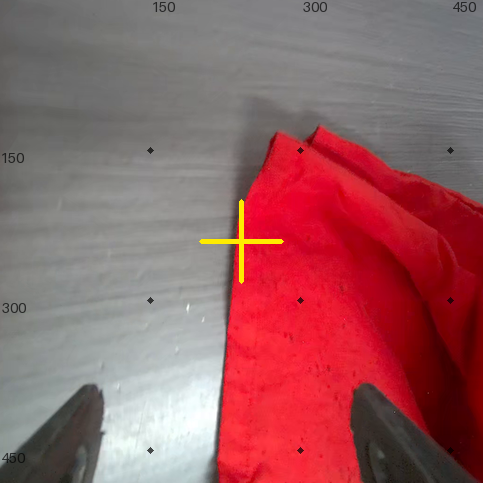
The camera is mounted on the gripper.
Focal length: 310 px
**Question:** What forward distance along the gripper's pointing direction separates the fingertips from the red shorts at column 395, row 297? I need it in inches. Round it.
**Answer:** 5 inches

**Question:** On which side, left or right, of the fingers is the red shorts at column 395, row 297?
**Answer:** right

